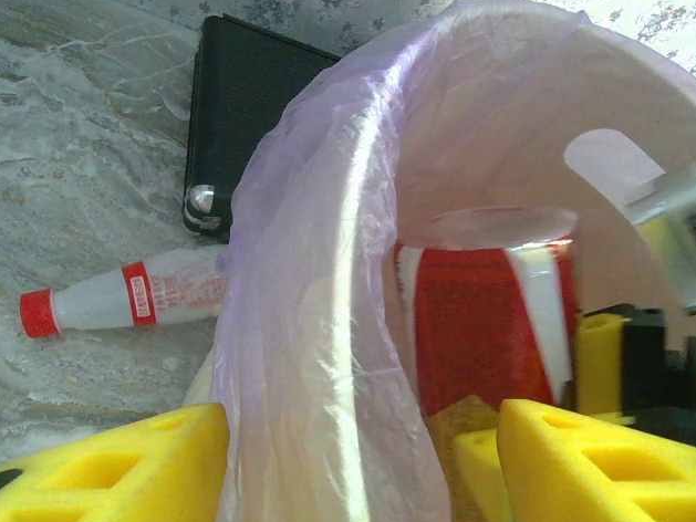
### Hey, which is nearer the camera, the red-capped bottle at (123, 299) or the black block at (256, 119)?
the red-capped bottle

### Is the spot at pixel (66, 238) nearer than 0.2 meters to the camera or not? Return a boolean.
false

### From the camera, how far is the spot at pixel (344, 398)? Use metres.
0.063 meters

### Is the camera more than 0.43 meters away from the spot at pixel (30, 175)? Return a boolean.
false

